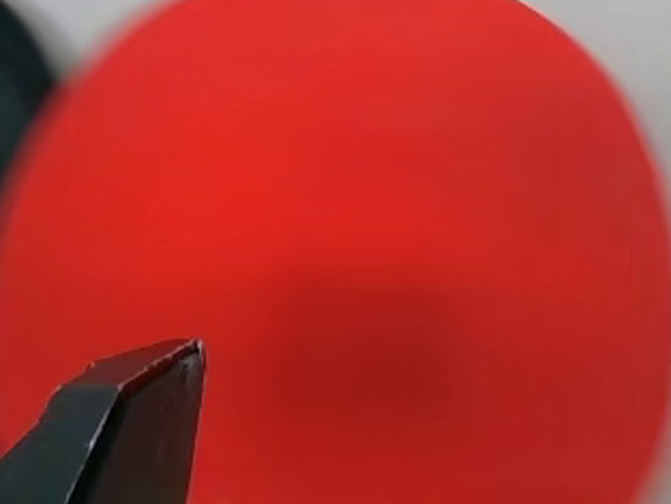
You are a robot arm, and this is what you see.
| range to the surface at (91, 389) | 8 centimeters |
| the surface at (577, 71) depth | 18 centimeters |
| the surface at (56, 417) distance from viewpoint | 7 centimeters |
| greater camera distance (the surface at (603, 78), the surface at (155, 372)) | The surface at (603, 78) |
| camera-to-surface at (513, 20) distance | 18 centimeters |
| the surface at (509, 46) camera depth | 18 centimeters |
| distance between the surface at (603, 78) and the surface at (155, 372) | 13 centimeters |
